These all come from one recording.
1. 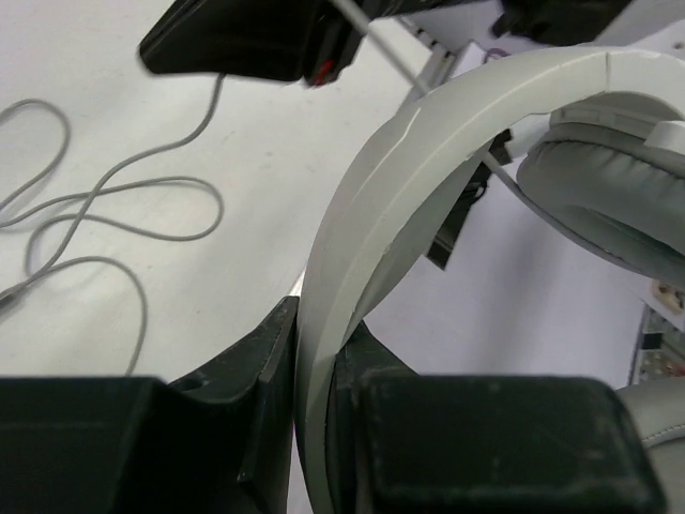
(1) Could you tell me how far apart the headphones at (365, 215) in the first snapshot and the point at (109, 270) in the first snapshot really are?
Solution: 38.7 cm.
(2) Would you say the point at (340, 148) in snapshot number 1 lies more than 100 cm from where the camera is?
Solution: No.
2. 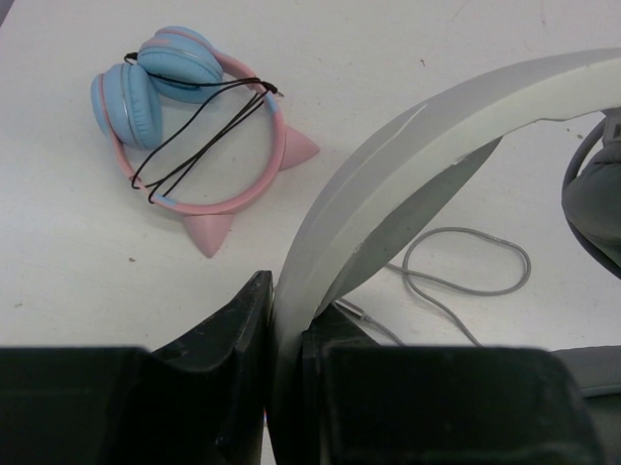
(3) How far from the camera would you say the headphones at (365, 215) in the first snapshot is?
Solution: 9.1 cm.
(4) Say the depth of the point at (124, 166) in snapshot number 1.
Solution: 43.4 cm.
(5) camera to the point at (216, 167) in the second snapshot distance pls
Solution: 44.0 cm.
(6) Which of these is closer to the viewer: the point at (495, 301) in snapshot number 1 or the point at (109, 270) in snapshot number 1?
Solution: The point at (109, 270) in snapshot number 1.
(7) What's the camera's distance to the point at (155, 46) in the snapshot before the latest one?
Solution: 20.0 cm.
